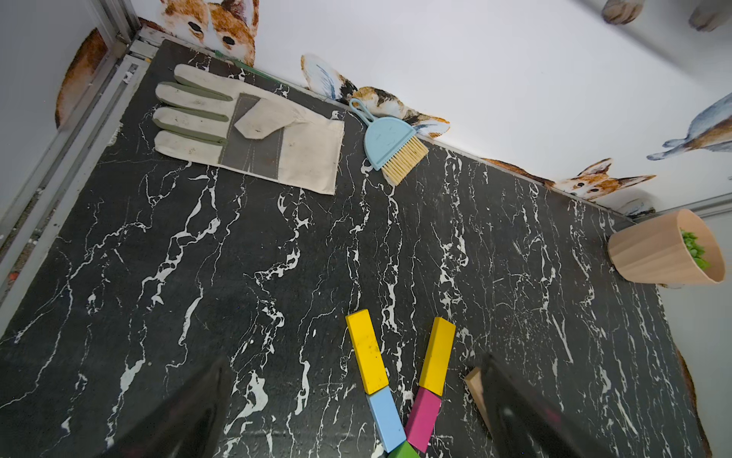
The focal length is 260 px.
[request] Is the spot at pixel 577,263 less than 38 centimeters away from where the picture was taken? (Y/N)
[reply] N
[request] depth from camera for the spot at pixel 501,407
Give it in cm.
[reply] The spot at pixel 501,407 sits about 8.5 centimeters away.
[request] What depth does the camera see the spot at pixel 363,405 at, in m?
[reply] Estimated at 0.318 meters.
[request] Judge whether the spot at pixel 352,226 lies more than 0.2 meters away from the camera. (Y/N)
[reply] Y
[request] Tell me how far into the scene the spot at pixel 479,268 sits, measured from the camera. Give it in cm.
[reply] The spot at pixel 479,268 sits about 43.8 centimeters away.
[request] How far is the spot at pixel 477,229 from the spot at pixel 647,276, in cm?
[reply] Best guess: 39.2 centimeters.
